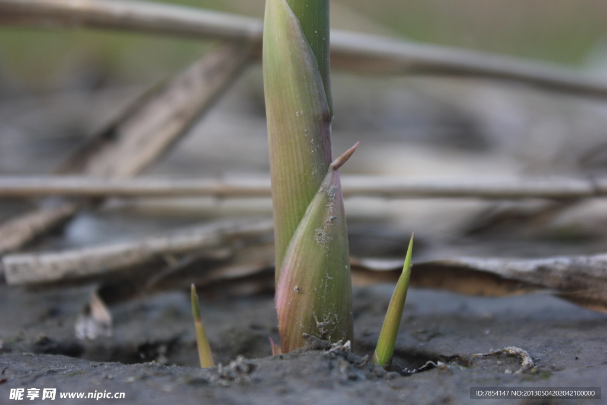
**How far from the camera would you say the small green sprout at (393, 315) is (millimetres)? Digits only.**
112

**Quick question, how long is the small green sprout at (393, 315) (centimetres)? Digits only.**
2.6

